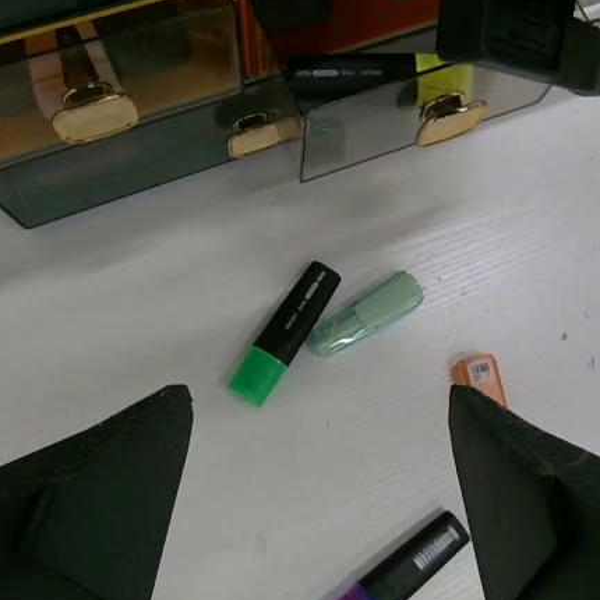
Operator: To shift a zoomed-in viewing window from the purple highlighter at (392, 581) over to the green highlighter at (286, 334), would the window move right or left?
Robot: left
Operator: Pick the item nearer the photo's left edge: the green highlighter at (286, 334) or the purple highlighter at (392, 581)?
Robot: the green highlighter
